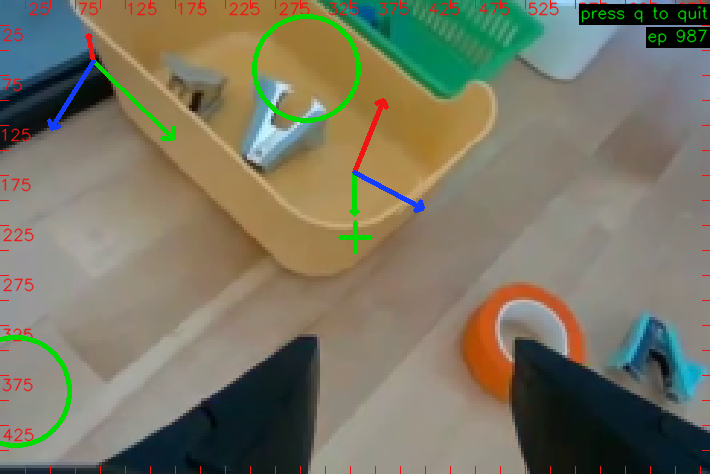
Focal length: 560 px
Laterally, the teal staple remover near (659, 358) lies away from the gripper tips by 0.165 m right.
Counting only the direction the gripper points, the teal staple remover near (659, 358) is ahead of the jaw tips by 0.191 m.
